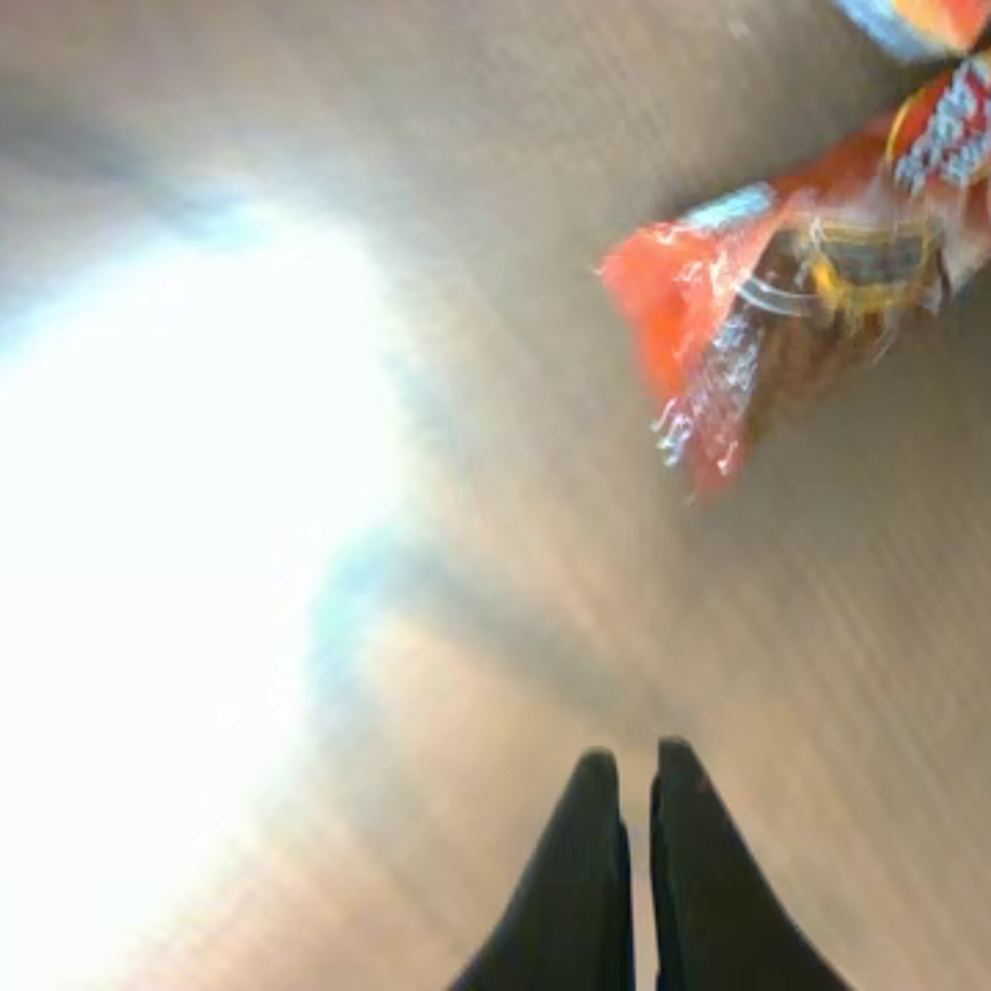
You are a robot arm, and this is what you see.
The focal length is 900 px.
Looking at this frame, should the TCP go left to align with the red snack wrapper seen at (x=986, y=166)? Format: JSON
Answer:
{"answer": false}
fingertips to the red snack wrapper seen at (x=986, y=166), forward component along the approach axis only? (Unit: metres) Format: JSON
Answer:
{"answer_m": 0.108}
